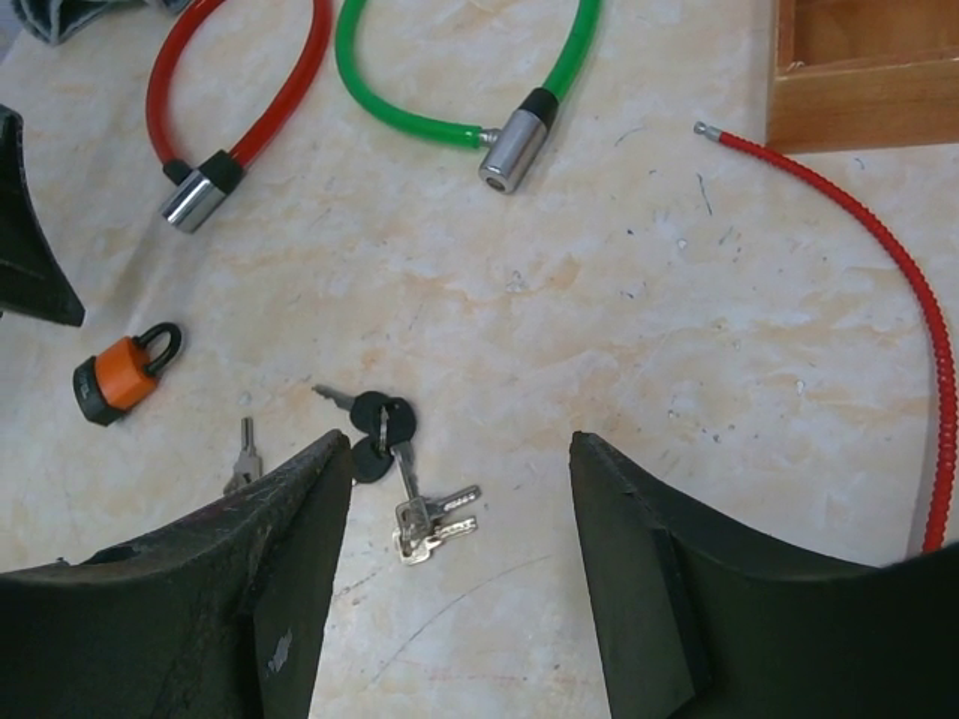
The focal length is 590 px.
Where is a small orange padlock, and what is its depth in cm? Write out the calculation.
Pixel: (114, 381)
Edge pixels: (79, 405), (181, 337)
Size in pixels = √((181 − 79)² + (405 − 337)²) = 123 px
Physical size ≈ 7.2 cm
Distance from the camera = focal length × physical size / size in pixels = 590 × 7.2 / 123 = 34.5 cm
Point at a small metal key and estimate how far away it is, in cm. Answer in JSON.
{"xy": [244, 465], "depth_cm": 32.2}
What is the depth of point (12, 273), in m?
0.310
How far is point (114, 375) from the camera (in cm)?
35.5
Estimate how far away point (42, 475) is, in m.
0.383
